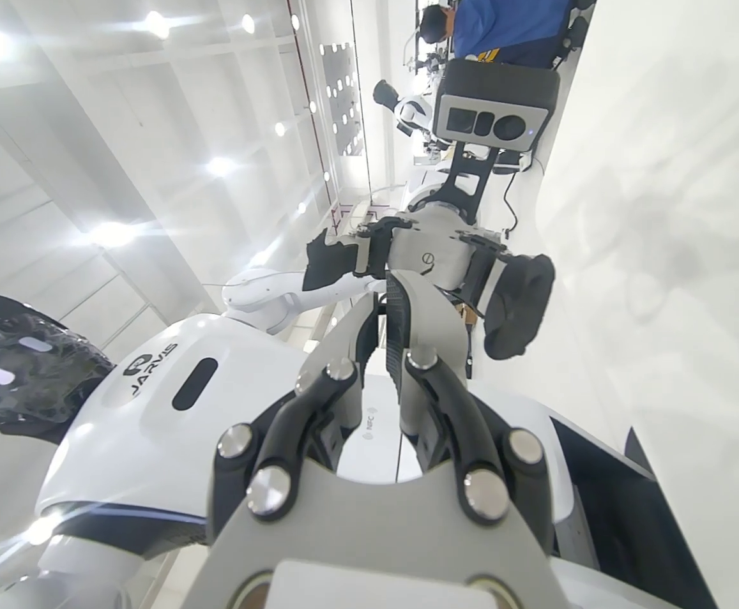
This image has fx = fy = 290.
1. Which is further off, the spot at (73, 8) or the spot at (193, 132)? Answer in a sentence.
When the spot at (73, 8) and the spot at (193, 132) are compared by camera distance, the farther is the spot at (193, 132).
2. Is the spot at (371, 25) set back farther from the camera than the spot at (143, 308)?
yep
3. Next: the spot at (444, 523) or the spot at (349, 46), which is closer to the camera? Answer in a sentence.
Comparing the spot at (444, 523) and the spot at (349, 46), the smaller distance from the camera belongs to the spot at (444, 523).
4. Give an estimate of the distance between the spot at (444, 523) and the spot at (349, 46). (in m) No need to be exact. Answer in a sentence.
The direct distance between the spot at (444, 523) and the spot at (349, 46) works out to 7.7m.
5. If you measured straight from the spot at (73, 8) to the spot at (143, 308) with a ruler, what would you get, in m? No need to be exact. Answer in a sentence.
The distance from the spot at (73, 8) to the spot at (143, 308) is 3.4m.
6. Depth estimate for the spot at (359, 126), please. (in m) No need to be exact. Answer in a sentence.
Relative to the camera, the spot at (359, 126) sits at a depth of 6.3m.
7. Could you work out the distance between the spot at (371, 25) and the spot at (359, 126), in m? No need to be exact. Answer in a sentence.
As the crow flies, the spot at (371, 25) to the spot at (359, 126) is 1.7m.
